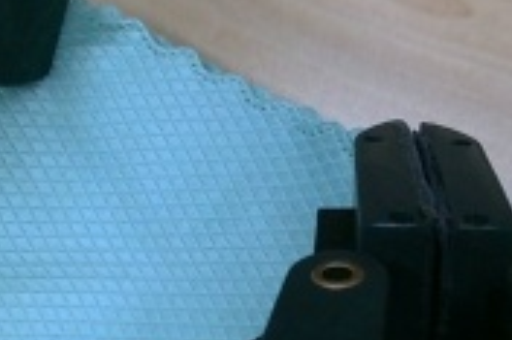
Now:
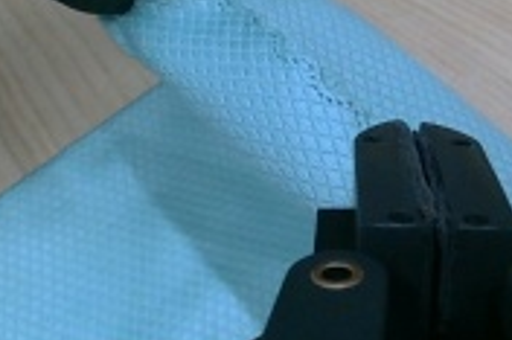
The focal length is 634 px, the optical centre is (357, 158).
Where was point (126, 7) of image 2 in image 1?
moved
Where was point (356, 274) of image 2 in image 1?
on the gripper
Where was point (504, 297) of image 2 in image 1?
on the gripper
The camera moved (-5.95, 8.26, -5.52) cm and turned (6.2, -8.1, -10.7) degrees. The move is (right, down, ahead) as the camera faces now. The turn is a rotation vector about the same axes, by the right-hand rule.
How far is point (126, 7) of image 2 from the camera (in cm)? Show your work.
In image 1: it moved, so can't triangulate
Depth ~ 14.6 cm
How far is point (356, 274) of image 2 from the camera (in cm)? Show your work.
In image 1: it moves with the camera, so can't triangulate
Depth ~ 7.3 cm
